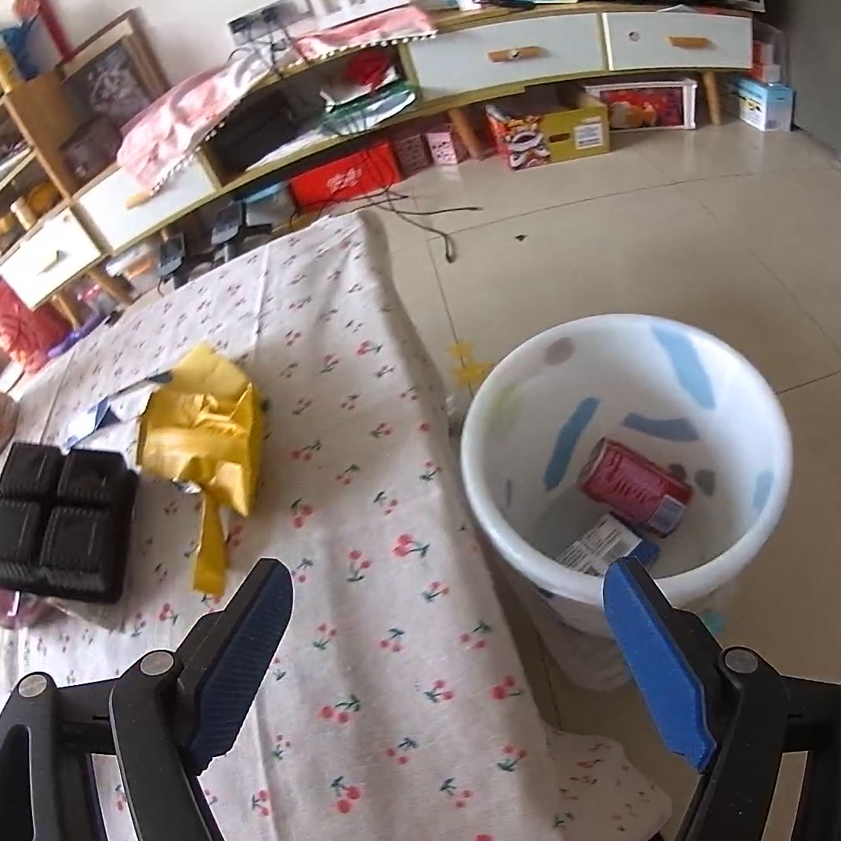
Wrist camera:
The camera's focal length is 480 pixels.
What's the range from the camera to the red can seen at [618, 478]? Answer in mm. It's 354 millimetres away.
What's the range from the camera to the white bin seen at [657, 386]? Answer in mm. It's 320 millimetres away.
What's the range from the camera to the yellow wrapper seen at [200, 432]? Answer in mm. It's 262 millimetres away.
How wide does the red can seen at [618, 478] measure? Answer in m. Looks like 0.050 metres.
